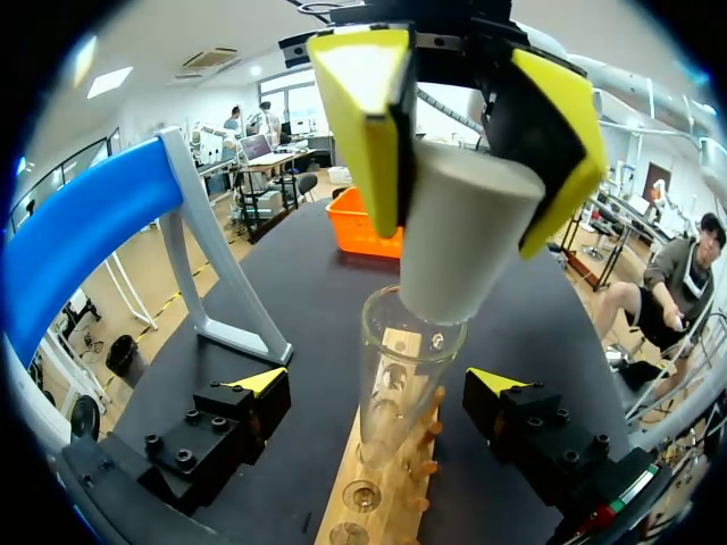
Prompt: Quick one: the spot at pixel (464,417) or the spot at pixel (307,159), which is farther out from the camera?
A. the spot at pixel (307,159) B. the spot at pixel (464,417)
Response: A

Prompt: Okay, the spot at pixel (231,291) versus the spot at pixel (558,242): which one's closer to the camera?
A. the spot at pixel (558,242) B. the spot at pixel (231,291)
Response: B

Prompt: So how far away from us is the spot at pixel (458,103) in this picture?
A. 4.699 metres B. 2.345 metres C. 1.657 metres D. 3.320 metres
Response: D

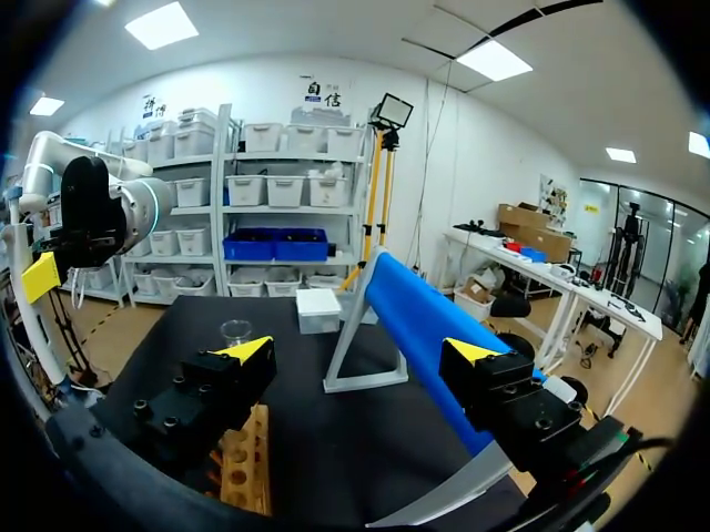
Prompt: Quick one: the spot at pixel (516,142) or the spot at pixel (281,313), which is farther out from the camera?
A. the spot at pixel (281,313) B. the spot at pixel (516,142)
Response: B

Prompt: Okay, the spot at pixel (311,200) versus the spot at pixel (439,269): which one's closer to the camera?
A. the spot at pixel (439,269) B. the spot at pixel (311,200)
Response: B

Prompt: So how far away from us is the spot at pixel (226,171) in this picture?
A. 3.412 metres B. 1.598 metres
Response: B

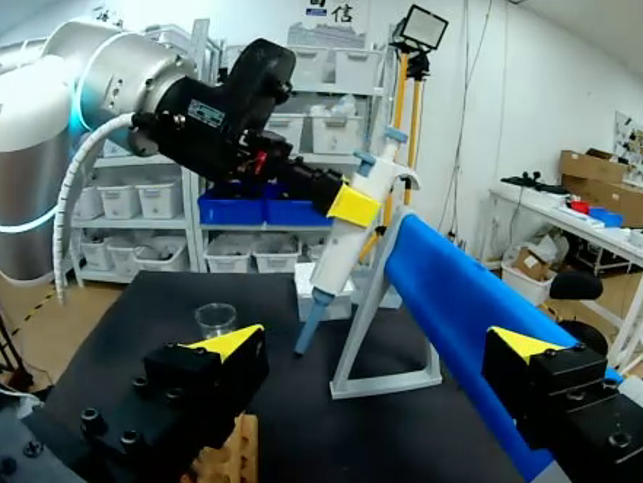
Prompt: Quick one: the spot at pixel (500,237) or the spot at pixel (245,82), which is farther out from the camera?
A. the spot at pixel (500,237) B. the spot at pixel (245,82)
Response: A

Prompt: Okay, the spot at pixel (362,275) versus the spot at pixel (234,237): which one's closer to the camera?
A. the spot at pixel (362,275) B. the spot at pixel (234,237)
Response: A

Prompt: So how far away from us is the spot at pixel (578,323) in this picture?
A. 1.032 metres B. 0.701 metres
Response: A

